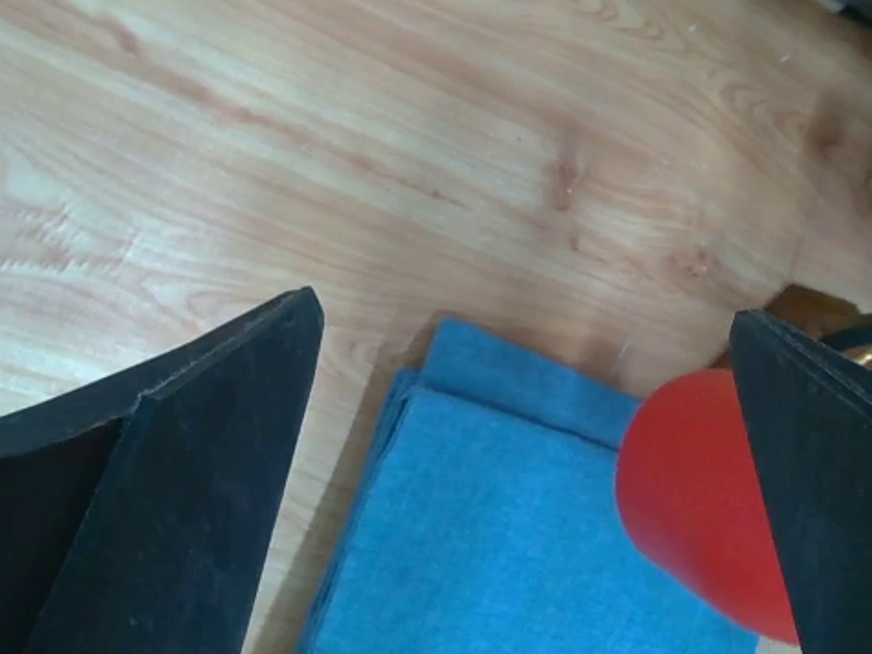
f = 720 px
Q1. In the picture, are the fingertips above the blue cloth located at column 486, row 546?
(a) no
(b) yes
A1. b

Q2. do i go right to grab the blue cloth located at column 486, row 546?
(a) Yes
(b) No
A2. b

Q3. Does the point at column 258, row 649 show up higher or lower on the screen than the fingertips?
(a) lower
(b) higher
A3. a

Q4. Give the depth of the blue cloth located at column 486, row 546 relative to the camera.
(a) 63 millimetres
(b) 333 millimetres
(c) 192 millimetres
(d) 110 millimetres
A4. b

